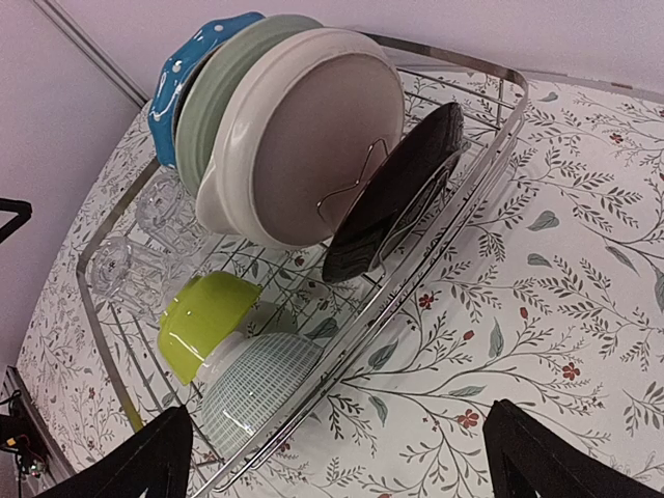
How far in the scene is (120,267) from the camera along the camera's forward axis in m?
0.297

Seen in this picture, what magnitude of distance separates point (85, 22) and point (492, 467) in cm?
91.4

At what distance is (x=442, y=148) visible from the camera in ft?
0.641

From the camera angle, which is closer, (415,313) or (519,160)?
(415,313)

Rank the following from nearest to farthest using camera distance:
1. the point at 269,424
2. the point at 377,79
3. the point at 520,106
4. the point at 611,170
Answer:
1. the point at 269,424
2. the point at 520,106
3. the point at 377,79
4. the point at 611,170

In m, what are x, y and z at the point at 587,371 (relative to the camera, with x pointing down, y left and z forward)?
(0.098, -0.200, 0.217)

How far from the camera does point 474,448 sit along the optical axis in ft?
0.747

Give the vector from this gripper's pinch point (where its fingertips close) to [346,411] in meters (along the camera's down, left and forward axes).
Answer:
(0.087, -0.009, 0.186)

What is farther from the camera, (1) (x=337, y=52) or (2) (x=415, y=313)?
(2) (x=415, y=313)

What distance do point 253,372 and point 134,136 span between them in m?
0.684

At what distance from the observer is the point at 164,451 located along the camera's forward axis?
0.249ft

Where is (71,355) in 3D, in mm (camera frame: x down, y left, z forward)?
(178, 432, 453)

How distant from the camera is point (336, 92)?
220mm

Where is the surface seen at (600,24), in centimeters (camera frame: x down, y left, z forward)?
(-25.1, -30.1, 26.4)

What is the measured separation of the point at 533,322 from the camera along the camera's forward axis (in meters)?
0.252

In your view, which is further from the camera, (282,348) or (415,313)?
(415,313)

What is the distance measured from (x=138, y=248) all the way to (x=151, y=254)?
1.6 cm

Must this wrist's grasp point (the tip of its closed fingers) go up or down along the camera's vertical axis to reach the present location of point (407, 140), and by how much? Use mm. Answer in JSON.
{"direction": "up", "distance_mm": 108}

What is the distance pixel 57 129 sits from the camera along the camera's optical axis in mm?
594

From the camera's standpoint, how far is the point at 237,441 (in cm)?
19.0

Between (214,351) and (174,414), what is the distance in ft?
0.483

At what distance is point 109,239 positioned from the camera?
31.5cm

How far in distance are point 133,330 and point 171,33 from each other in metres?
0.515

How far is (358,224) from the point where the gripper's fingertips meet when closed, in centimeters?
11.9

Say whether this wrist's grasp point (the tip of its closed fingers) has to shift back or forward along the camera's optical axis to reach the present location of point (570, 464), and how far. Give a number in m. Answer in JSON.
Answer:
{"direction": "back", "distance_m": 0.040}

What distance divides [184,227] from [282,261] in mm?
110

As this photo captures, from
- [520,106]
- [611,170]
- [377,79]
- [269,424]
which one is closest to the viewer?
[269,424]
